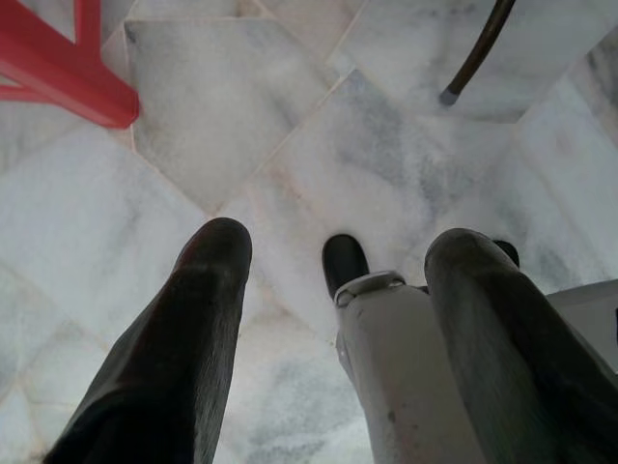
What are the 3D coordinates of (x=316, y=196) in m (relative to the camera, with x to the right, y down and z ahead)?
(0.007, -0.055, 0.637)

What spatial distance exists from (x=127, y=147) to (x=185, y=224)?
159 millimetres

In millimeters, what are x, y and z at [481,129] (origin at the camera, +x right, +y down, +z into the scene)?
(275, -164, 629)

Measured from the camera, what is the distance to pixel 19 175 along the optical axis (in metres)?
0.642

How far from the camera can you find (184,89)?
2.077 ft

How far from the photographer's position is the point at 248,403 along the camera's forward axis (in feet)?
2.139

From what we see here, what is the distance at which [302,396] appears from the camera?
0.649 m

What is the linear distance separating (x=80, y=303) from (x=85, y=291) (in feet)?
0.071

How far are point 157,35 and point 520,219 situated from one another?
2.189ft

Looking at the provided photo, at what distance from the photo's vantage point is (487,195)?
633mm

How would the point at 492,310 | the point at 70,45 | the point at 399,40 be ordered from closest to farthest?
the point at 492,310 < the point at 70,45 < the point at 399,40

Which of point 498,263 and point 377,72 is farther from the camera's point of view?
point 377,72

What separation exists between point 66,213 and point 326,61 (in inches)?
19.63

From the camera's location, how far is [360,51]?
0.628 metres

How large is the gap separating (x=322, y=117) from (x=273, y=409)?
19.36 inches

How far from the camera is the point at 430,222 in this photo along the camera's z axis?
636 millimetres

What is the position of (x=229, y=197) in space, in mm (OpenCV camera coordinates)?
(-136, -53, 638)

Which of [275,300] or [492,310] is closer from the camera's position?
[492,310]

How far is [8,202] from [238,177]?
39.1 centimetres

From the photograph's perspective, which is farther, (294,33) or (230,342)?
(294,33)

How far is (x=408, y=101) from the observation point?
629mm

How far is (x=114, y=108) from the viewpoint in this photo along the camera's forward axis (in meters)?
0.583

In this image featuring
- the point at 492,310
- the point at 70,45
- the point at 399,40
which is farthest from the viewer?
the point at 399,40
